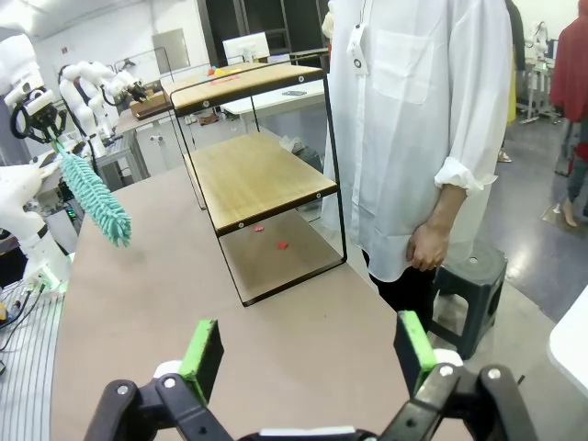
> What's the camera's distance to point (381, 85)? A rough figure will do. Write numbers in words.
Sixty centimetres.
> Point (139, 158) is it farther from camera than point (129, 367)?
Yes.
> Is point (225, 224) less than 30 centimetres from the camera?
No.
